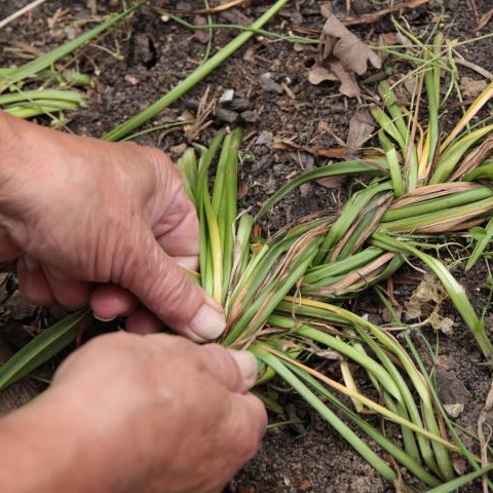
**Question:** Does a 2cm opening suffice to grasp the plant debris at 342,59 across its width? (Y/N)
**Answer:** N

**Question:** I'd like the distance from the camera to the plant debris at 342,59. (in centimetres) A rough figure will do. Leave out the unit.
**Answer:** 72

